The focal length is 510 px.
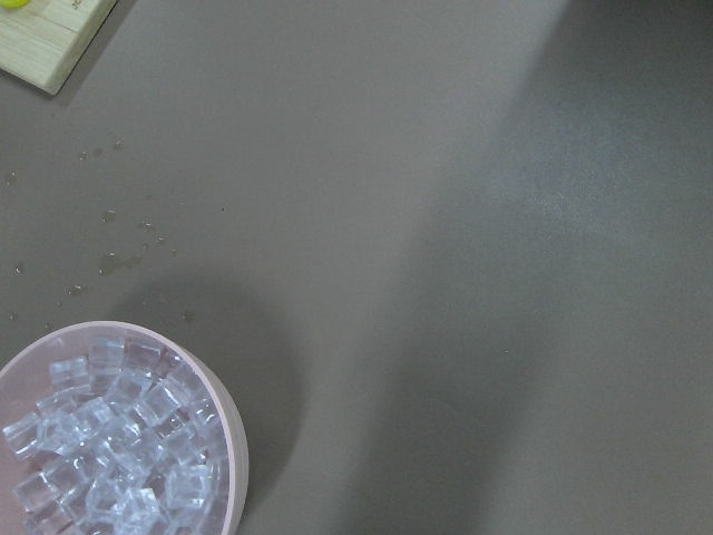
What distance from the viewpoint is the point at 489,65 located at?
430mm

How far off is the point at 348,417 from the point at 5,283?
0.347m

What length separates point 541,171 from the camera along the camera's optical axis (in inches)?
15.82

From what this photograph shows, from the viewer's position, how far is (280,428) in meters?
0.398

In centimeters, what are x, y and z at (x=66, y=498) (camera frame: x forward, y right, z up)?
(36.5, -20.7, -16.6)

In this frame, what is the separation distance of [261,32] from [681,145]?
14.57 inches

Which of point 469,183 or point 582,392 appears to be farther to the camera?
point 469,183

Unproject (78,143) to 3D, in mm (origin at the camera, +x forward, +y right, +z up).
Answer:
(497, -270, 118)

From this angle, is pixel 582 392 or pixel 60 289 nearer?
pixel 582 392

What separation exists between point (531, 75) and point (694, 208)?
0.527ft

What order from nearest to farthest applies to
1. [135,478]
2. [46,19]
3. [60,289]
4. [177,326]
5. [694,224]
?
1. [135,478]
2. [694,224]
3. [177,326]
4. [60,289]
5. [46,19]

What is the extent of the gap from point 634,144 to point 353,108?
225 millimetres

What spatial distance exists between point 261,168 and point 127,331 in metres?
0.181

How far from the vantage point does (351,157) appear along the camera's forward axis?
436 mm

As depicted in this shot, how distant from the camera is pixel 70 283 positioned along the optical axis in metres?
0.464

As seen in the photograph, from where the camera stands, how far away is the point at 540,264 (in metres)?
0.386

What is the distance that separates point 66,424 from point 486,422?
0.976 feet

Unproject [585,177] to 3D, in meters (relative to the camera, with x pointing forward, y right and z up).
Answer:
(0.394, 0.174, 0.067)

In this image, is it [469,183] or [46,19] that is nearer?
[469,183]

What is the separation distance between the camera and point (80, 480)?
0.357 m

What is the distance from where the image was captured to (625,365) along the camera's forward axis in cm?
36.0

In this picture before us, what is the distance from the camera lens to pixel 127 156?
0.482 metres

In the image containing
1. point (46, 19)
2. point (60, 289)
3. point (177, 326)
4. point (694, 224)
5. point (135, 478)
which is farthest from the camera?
point (46, 19)
